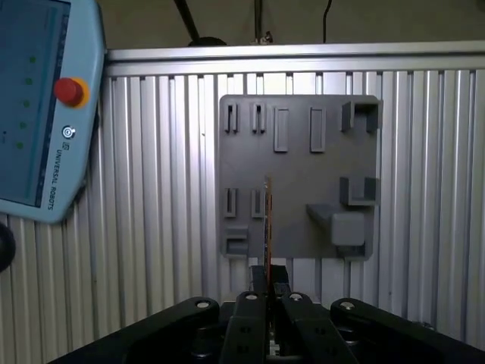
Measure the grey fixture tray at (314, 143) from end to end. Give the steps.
Real size ≈ 21.4 cm
Opposite edges: (296, 257), (300, 95)
Apparent size = √((300 − 296)² + (257 − 95)²) = 162 px
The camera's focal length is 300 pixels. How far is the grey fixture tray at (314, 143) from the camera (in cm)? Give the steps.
Distance from the camera = focal length × real size ÷ apparent size = 300 × 21.4 ÷ 162 = 39.6 cm
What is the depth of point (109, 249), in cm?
41.9
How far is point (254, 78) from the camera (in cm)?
39.9
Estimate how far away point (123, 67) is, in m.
0.404
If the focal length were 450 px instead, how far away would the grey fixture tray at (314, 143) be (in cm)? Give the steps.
Distance from the camera = focal length × real size ÷ apparent size = 450 × 21.4 ÷ 162 = 59.4 cm
